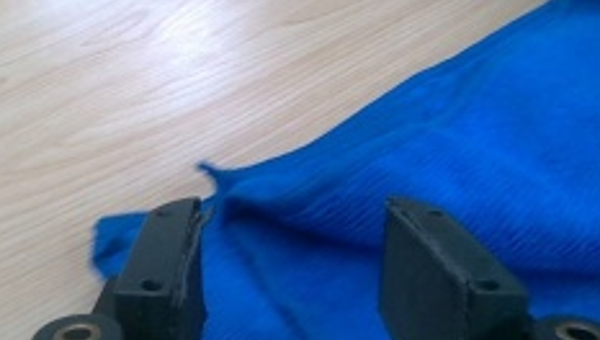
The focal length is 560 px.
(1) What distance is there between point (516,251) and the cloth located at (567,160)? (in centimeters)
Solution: 4.2 cm
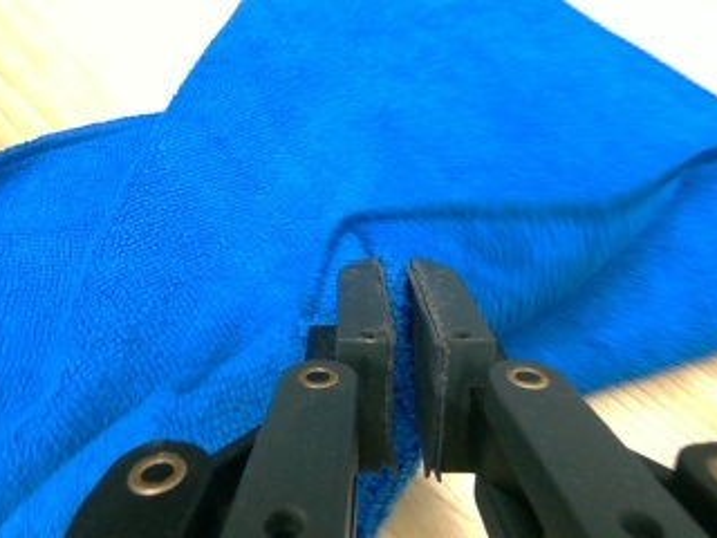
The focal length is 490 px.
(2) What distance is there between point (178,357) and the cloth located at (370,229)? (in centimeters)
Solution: 6.5 cm
